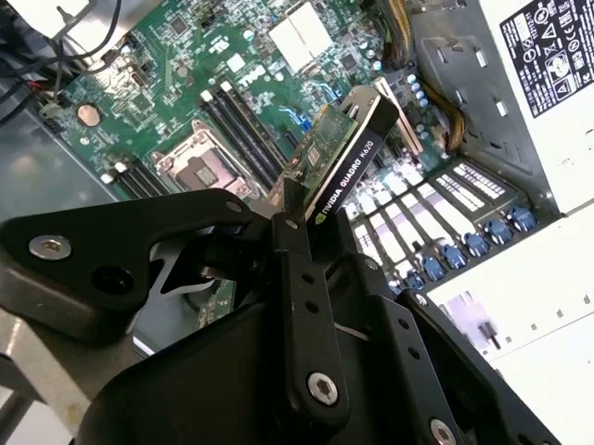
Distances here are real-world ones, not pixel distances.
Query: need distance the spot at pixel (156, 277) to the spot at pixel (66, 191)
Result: 31.7 cm
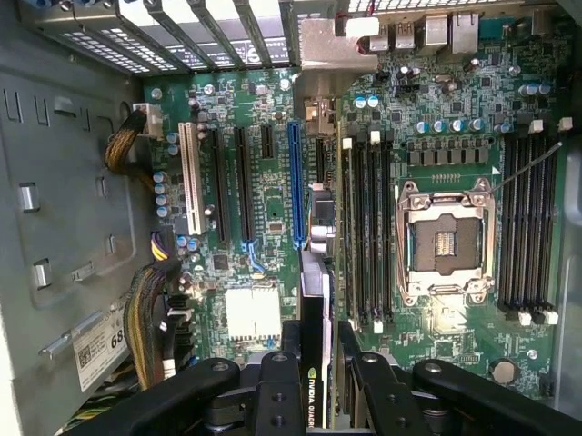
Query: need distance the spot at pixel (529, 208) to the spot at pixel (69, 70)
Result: 32.9 cm
